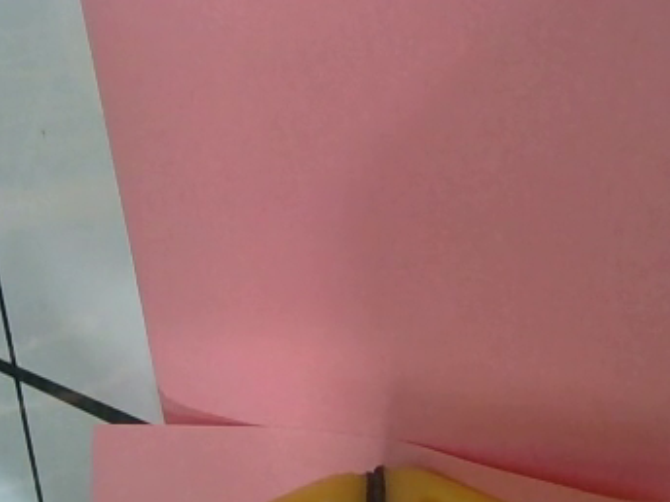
> Does the spot at pixel x=540, y=41 lie beyond 3 centimetres of the camera? Yes or no?
Yes.
> Does the spot at pixel x=39, y=88 lie beyond 30 centimetres of the camera? Yes or no?
No.
> Does the spot at pixel x=554, y=123 lie beyond 10 centimetres of the camera? Yes or no?
No.
